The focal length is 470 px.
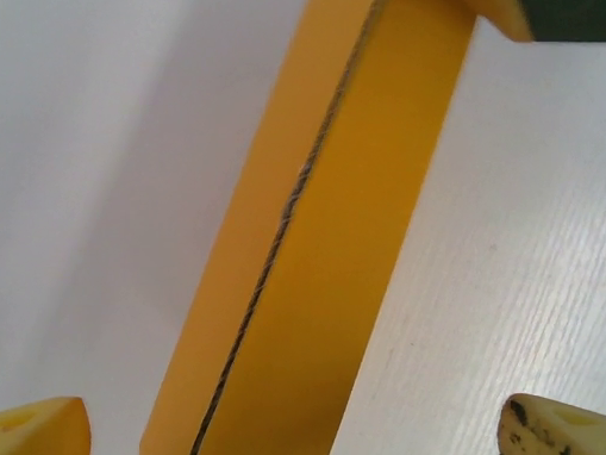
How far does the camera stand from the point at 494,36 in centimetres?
23.4

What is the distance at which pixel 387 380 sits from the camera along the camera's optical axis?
0.218 metres

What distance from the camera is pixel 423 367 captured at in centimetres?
21.8

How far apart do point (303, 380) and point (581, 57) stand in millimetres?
218

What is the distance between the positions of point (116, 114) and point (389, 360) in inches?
7.12

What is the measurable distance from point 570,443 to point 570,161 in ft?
0.620

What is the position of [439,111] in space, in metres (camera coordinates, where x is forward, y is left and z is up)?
(0.118, -0.034, 0.029)

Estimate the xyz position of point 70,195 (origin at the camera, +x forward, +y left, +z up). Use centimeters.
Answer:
(23.0, 11.6, 1.6)

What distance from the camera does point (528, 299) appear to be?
0.221 metres

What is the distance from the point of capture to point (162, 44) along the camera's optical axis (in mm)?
237

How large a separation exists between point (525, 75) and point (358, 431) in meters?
0.189

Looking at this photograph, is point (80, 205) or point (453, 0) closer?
point (453, 0)

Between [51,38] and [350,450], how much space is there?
254 mm

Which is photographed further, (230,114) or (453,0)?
(230,114)

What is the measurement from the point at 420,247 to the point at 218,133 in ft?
0.370

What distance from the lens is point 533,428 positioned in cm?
8.2

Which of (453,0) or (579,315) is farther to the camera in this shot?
(579,315)

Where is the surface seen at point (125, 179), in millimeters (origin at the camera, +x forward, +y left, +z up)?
(230, 88, 24)

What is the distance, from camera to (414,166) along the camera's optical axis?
115 millimetres

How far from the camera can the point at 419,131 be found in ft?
0.379

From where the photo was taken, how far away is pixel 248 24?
0.778 ft
